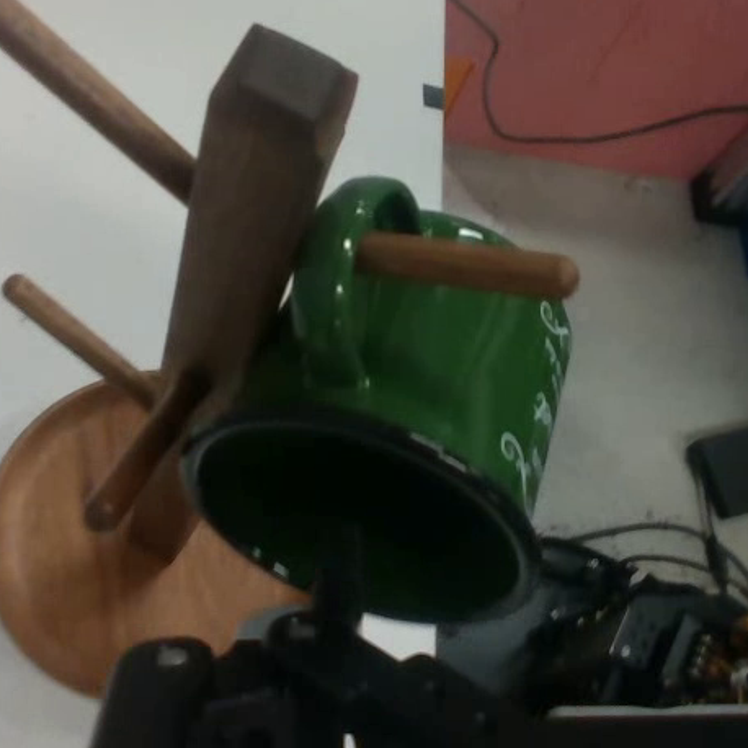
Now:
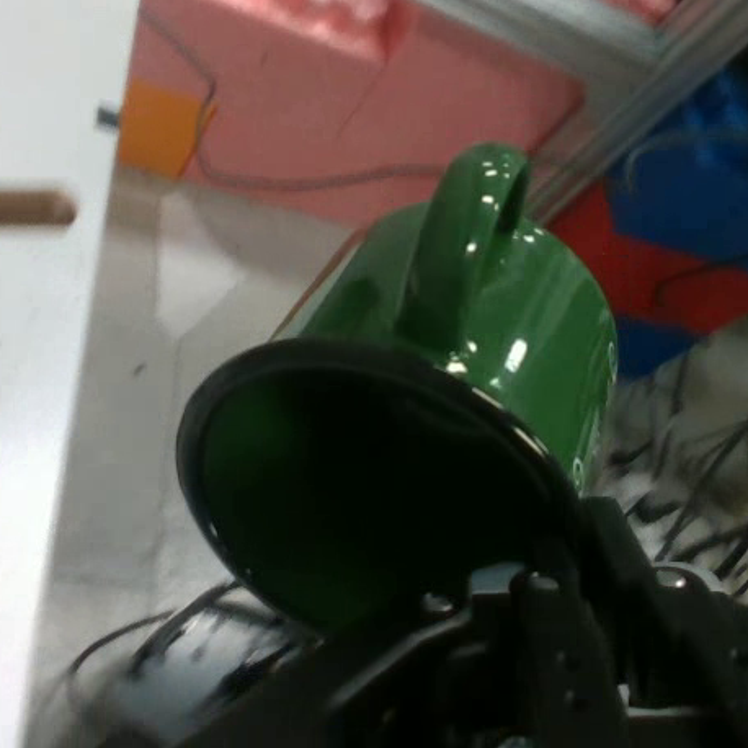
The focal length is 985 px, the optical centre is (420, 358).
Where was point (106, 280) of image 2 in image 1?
hidden
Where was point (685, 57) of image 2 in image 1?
out of view
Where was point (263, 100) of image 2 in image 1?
[517, 49]
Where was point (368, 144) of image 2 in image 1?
[624, 80]
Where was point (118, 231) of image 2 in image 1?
hidden
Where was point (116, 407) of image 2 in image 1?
hidden
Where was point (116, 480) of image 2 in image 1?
hidden
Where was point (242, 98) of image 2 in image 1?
[496, 51]
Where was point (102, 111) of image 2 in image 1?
[426, 89]
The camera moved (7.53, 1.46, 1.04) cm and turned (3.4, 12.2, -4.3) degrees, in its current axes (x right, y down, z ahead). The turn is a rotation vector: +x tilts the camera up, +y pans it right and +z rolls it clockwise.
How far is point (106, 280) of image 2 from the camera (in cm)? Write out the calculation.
Match in image 1: hidden, so can't triangulate
Estimated depth ≈ 123.6 cm
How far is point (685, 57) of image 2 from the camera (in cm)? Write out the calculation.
Match in image 1: out of view, so can't triangulate
Estimated depth ≈ 110.8 cm
